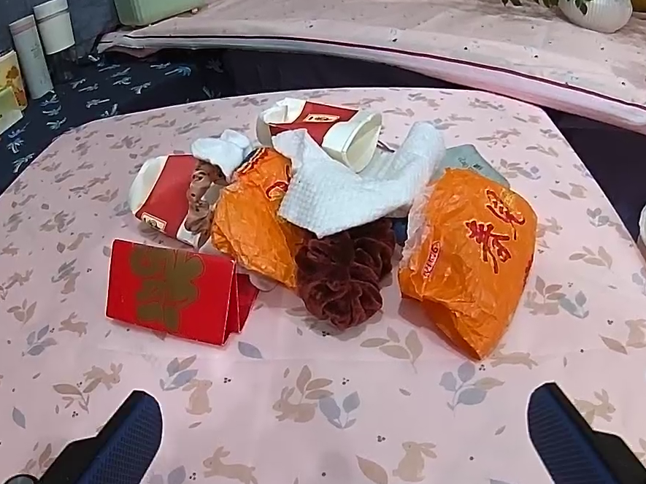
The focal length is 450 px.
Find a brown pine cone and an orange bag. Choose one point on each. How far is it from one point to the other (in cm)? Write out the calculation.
Brown pine cone: pixel (345, 274), depth ≈ 24.8 cm
Orange bag: pixel (469, 259), depth ≈ 24.6 cm
Offset across the image ≈ 7.0 cm
Depth offset = 24.8 - 24.6 = 0.2 cm
Distance = √(offset across the image² + depth offset²) = √(7.0² + 0.2²) = 7.0 cm
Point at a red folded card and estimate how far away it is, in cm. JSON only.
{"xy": [174, 292], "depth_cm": 25.5}
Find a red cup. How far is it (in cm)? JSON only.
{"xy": [166, 197], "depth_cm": 32.4}
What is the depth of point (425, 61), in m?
0.54
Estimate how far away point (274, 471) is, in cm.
19.7
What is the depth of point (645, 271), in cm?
27.1
